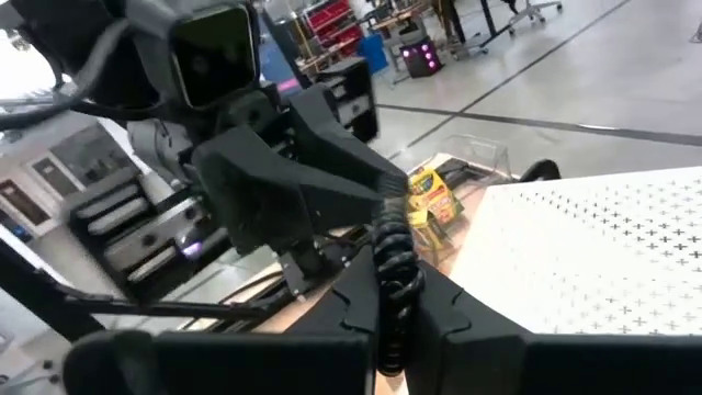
Q: Next: pixel (563, 30) or pixel (585, 76), which is closer to the camera? Answer in a sentence.
A: When pixel (563, 30) and pixel (585, 76) are compared by distance to the camera, the closer is pixel (585, 76).
Q: In this picture, how far from the camera is pixel (494, 52)? Use metres. Answer in a sentence.
A: Pixel (494, 52) has a depth from the camera of 4.52 meters.
Q: Is pixel (411, 131) further away from the camera than pixel (26, 25)?
A: Yep.
Q: Estimate, in the real 3D scene, the distance from pixel (585, 76) to pixel (26, 25). Use metres. Answer in a sentence.
A: The distance separating pixel (585, 76) and pixel (26, 25) is roughly 3.50 meters.
Q: Q: distance between pixel (327, 271) and pixel (411, 131)? Use metres. Answer in a sentence.
A: Pixel (327, 271) and pixel (411, 131) sit about 3.23 meters from each other.
Q: Estimate how far from the lens pixel (327, 271) is. Use metres. Answer in a sentence.
A: In camera coordinates, pixel (327, 271) has a depth of 0.69 meters.
